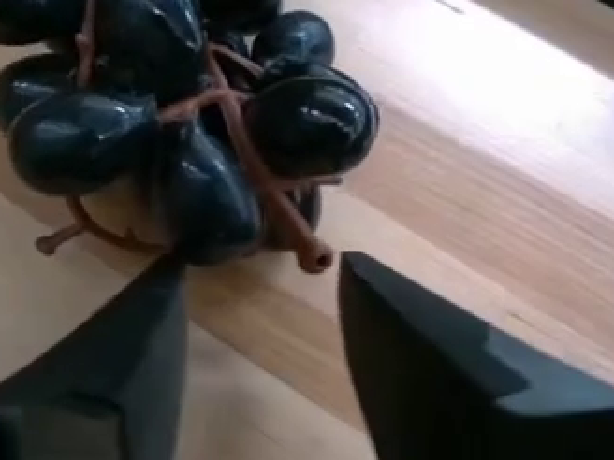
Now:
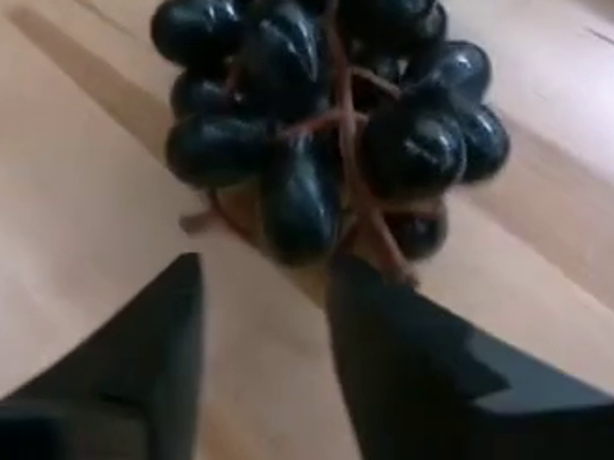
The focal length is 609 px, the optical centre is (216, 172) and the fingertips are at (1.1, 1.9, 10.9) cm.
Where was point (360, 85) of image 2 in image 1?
[222, 61]
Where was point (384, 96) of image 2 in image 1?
[243, 74]
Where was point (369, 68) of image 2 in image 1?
[224, 44]
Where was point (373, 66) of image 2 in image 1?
[226, 42]
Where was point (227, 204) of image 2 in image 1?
[95, 211]
